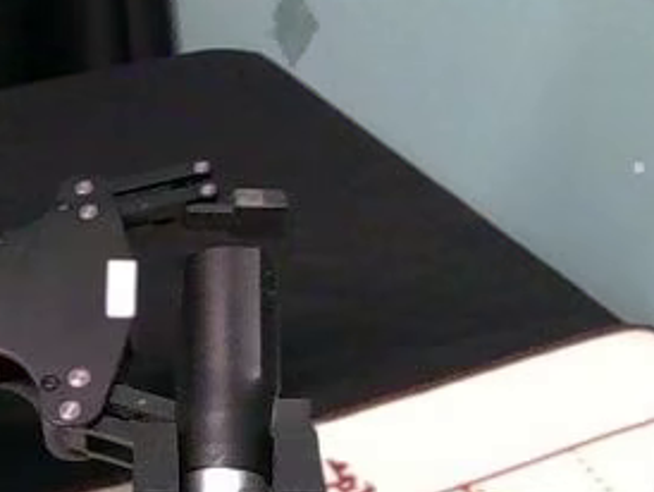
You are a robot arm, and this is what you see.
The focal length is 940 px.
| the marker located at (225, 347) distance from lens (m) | 0.167 |
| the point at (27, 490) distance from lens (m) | 0.389 |
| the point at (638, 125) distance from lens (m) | 0.458 |
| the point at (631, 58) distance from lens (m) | 0.452 |
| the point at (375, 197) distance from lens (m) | 0.585 |
